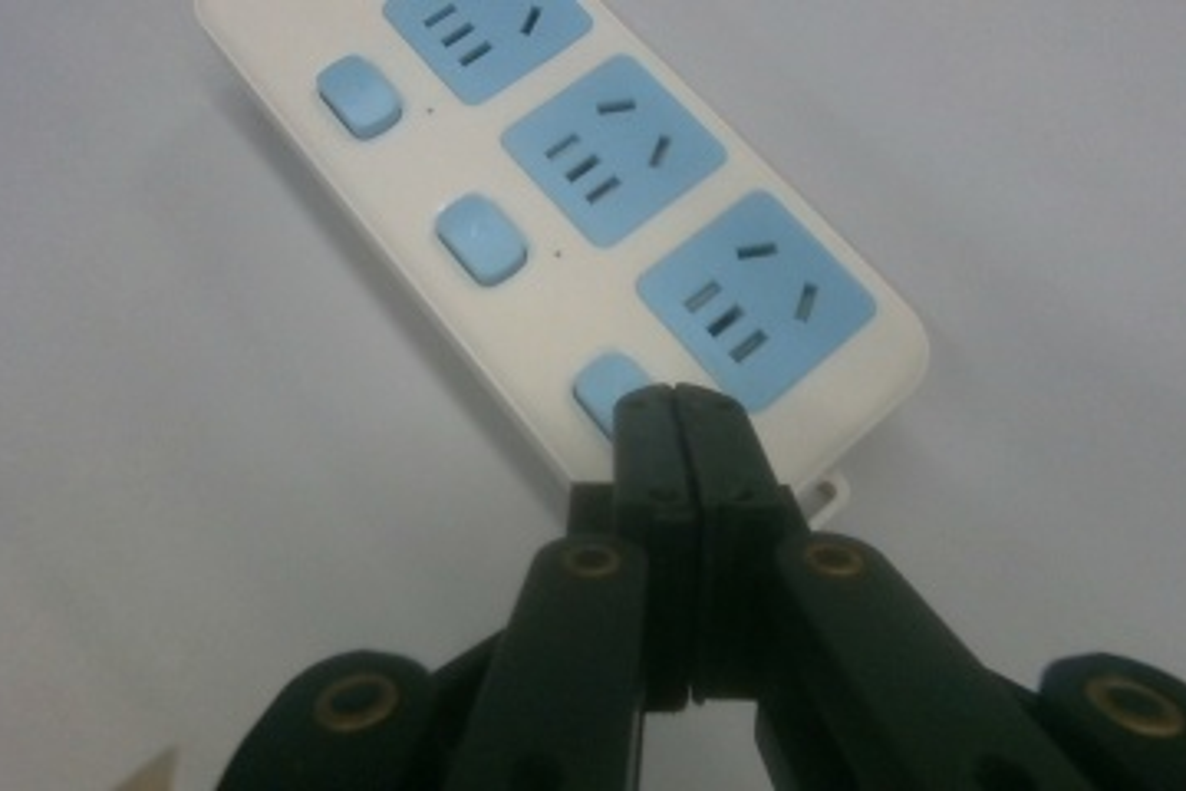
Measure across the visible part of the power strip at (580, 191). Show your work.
Actual size: about 7.0 cm
Opposite edges: (445, 327), (685, 87)
Size in pixels = sqrt((685 - 445)^2 + (327 - 87)^2) = 339 px
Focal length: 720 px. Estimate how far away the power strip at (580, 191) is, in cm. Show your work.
Depth = focal length * actual size / size in pixels = 720 * 7.0 / 339 = 14.9 cm
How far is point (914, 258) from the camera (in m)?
0.171
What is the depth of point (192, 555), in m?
0.150
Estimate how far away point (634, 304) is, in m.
0.135
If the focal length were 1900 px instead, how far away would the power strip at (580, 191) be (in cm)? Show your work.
Depth = focal length * actual size / size in pixels = 1900 * 7.0 / 339 = 39.2 cm
